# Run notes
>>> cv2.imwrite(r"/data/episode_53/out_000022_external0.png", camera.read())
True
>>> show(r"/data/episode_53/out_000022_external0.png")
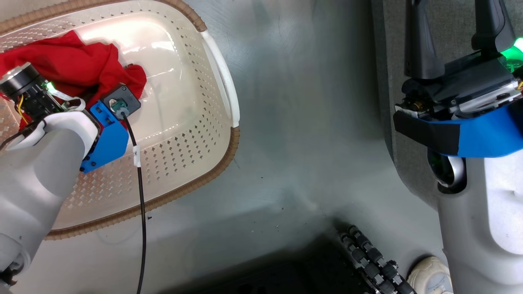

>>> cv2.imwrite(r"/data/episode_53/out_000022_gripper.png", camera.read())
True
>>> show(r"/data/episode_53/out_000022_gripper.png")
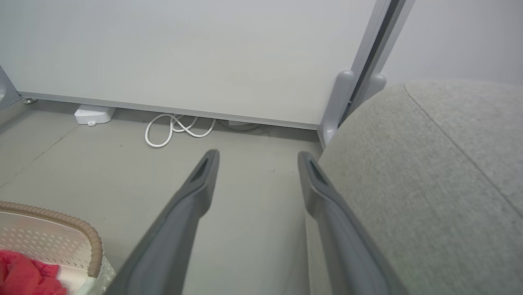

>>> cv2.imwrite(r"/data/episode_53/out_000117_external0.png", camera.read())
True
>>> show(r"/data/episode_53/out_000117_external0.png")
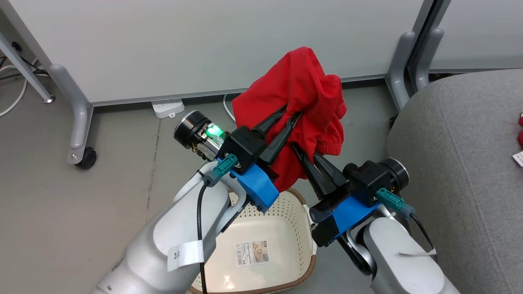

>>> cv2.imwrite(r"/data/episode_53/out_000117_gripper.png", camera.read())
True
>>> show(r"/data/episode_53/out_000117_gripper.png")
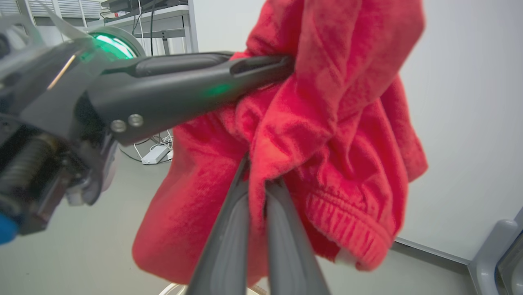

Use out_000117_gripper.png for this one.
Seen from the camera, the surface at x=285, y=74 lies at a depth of 0.079 m.
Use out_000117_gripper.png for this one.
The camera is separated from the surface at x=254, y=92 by 0.079 m.
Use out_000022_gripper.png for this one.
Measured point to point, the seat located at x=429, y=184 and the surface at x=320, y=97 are 0.436 m apart.
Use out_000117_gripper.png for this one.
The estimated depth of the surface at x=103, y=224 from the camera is 0.778 m.
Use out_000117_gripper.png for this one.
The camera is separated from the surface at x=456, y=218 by 0.503 m.
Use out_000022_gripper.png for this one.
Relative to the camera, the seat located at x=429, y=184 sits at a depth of 0.121 m.
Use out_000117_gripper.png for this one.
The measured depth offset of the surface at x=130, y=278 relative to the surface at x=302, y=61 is 0.516 m.
